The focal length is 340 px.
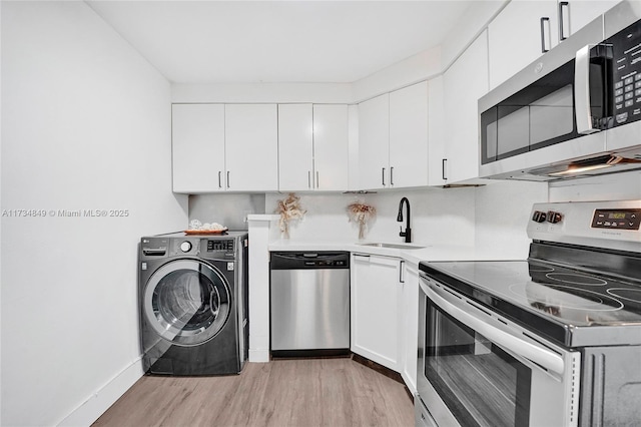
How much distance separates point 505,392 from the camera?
36.8 inches

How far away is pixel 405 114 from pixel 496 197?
92cm

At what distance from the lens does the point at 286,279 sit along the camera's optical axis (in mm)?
2682

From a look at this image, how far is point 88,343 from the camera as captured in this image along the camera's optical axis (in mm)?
1892

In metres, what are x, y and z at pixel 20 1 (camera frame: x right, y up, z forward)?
(-1.30, 0.92, 1.46)

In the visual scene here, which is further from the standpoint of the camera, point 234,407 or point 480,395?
point 234,407

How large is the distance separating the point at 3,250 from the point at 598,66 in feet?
7.10

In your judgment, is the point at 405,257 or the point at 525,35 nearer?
the point at 525,35

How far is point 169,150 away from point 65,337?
173cm

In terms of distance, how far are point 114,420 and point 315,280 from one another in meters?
1.51

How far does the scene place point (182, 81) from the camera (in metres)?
2.96

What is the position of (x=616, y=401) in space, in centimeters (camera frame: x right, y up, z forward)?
(62, -39, 71)

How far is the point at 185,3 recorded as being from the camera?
1.87m

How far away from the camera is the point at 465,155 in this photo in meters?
2.05

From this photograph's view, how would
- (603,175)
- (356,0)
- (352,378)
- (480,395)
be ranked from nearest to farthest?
(480,395)
(603,175)
(356,0)
(352,378)

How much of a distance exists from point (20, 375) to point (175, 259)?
3.61 feet

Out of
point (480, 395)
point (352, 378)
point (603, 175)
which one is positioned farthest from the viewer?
point (352, 378)

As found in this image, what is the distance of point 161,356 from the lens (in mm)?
2480

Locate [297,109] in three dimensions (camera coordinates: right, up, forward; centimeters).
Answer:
(-20, 92, 301)

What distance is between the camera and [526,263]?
1.57m

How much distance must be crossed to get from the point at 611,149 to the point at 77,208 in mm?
2267

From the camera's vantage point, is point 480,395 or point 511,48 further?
point 511,48

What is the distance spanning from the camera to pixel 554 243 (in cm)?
150
